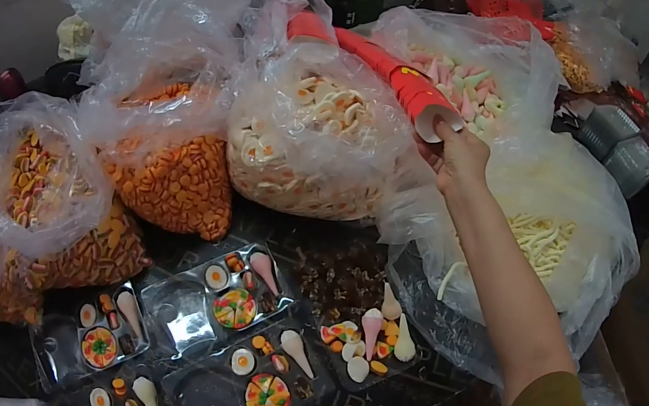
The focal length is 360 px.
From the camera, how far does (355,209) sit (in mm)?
543

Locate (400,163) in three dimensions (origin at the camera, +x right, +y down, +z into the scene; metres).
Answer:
(0.117, -0.062, 0.537)

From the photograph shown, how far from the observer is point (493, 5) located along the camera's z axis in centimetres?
99.1

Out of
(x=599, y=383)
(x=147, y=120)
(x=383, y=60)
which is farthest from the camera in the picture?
(x=599, y=383)

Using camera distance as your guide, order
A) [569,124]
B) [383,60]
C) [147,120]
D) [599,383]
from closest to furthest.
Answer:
[147,120] < [383,60] < [599,383] < [569,124]

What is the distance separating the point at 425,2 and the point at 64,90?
0.952 metres

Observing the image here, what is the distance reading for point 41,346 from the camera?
37.6 cm

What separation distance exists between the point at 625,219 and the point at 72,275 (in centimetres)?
91.2

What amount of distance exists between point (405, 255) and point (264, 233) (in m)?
0.218

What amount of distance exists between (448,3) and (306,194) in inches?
35.49

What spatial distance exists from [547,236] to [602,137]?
0.514 metres

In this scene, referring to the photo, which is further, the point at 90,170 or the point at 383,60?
the point at 383,60

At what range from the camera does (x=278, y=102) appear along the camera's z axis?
41.9 cm

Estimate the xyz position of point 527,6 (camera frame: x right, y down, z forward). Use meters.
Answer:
(0.723, -0.731, 0.989)

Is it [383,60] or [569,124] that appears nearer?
[383,60]

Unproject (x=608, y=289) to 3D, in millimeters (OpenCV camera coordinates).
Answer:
(503, 140, 466)

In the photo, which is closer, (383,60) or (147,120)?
(147,120)

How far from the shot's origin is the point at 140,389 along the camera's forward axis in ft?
1.188

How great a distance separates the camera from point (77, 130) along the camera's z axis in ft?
1.124

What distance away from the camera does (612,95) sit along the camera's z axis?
0.983 metres

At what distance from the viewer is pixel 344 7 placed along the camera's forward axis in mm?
778

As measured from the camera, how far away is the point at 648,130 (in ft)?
2.975

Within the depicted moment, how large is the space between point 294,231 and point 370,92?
238mm
